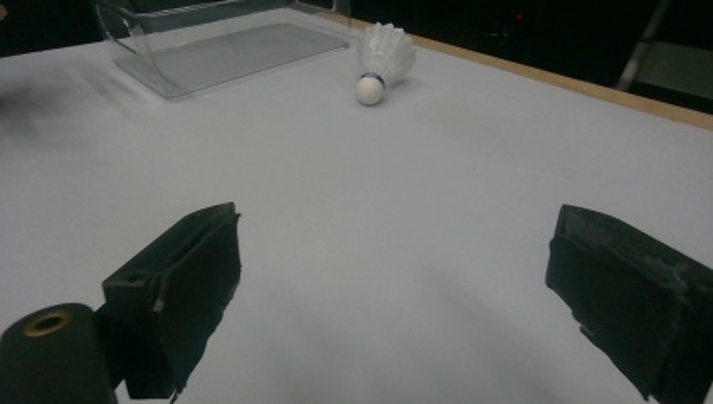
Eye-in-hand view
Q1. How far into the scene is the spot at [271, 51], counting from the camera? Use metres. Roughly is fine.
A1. That's 0.41m.

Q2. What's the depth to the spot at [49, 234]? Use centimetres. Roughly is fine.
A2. It's 21cm away.

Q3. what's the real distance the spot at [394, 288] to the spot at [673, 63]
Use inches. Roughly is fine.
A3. About 67in, straight-line.

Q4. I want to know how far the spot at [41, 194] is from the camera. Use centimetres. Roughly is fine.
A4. 24cm, roughly.

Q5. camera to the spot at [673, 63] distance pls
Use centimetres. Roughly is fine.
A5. The spot at [673, 63] sits about 132cm away.

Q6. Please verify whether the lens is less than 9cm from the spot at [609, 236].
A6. yes

